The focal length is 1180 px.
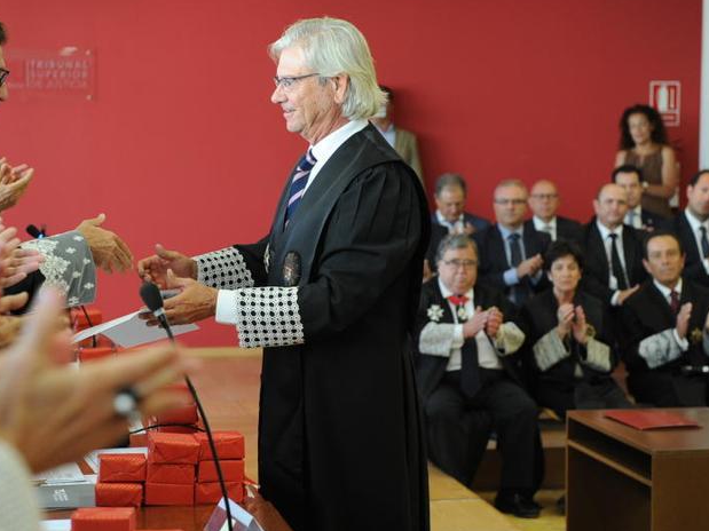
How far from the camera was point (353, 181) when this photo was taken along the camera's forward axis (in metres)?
2.58

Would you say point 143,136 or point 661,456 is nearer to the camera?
point 661,456

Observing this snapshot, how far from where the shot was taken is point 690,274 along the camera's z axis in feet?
22.4

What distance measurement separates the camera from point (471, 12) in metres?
8.48

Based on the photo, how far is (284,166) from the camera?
825cm

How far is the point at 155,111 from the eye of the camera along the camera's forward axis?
808 cm

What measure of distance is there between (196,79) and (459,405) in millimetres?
3785

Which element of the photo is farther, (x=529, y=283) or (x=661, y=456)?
(x=529, y=283)

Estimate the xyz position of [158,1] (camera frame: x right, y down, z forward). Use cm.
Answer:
(-135, -182, 804)

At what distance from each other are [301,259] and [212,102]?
5739 mm

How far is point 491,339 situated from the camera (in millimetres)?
5426

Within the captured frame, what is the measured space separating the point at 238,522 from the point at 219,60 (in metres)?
6.56

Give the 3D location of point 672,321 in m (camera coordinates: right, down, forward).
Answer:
(1.61, 0.28, 6.02)

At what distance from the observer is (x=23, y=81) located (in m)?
7.82

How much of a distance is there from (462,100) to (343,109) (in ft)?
19.3

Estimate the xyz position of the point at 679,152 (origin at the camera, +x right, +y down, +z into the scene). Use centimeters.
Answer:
(240, -83, 881)

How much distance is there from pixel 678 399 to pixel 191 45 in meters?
4.17

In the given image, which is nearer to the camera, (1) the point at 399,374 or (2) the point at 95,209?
(1) the point at 399,374

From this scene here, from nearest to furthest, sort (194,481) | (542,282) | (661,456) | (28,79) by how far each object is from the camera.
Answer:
(194,481), (661,456), (542,282), (28,79)

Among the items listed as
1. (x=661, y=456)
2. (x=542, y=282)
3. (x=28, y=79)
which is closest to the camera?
(x=661, y=456)

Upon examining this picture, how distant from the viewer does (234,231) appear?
323 inches

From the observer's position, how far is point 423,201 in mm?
2638

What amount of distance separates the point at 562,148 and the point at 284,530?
6921 millimetres
